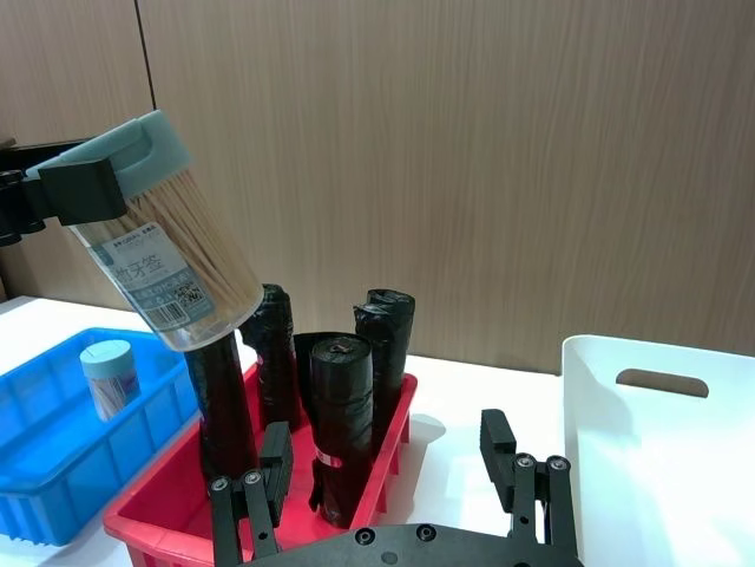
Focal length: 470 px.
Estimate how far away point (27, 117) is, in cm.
70.9
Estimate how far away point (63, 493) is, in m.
0.358
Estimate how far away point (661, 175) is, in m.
0.479
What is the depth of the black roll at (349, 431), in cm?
35.7
